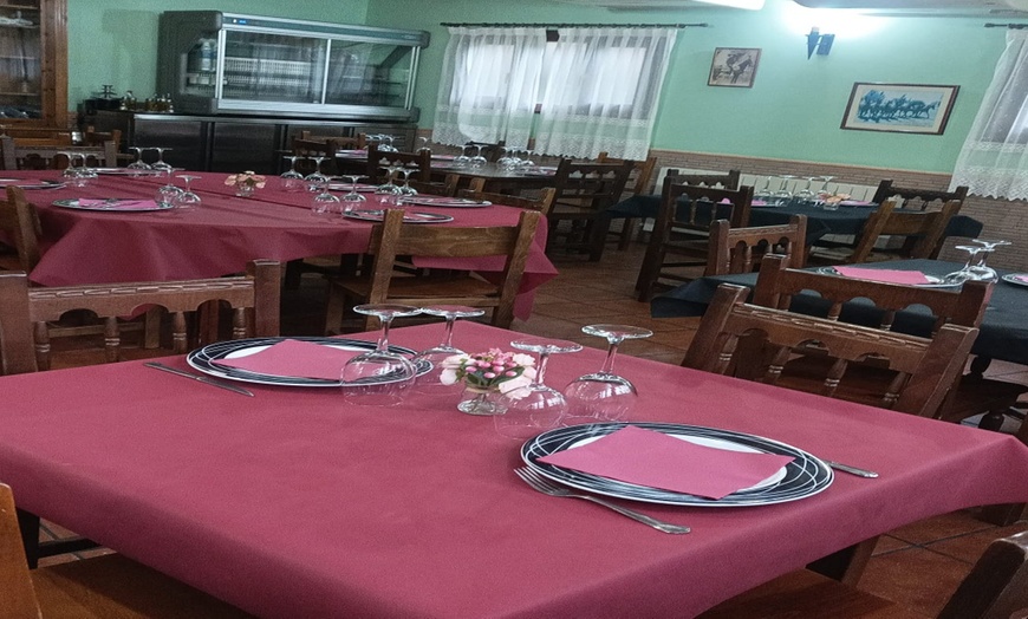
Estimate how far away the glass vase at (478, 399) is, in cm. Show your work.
Opposite edges: (457, 404), (506, 409)
Physical span ≈ 6.9 cm
Apparent span = sqrt((506 - 457)^2 + (409 - 404)^2) = 49 px
Focal length ≈ 990 px
Distance from the camera = focal length * physical span / apparent span = 990 * 6.9 / 49 = 139.4 cm
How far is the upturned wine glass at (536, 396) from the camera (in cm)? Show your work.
Opposite edges: (546, 338), (526, 438)
Physical span ≈ 14.1 cm
Apparent span = sqrt((546 - 526)^2 + (438 - 338)^2) = 102 px
Distance from the camera = focal length * physical span / apparent span = 990 * 14.1 / 102 = 136.9 cm
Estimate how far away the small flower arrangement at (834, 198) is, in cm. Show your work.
Opposite edges: (816, 196), (848, 198)
Physical span ≈ 21.7 cm
Apparent span = sqrt((848 - 816)^2 + (198 - 196)^2) = 32 px
Distance from the camera = focal length * physical span / apparent span = 990 * 21.7 / 32 = 671.3 cm
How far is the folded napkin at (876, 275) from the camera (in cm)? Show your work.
Opposite edges: (835, 272), (929, 278)
Physical span ≈ 30.5 cm
Apparent span = sqrt((929 - 835)^2 + (278 - 272)^2) = 94 px
Distance from the camera = focal length * physical span / apparent span = 990 * 30.5 / 94 = 321.2 cm
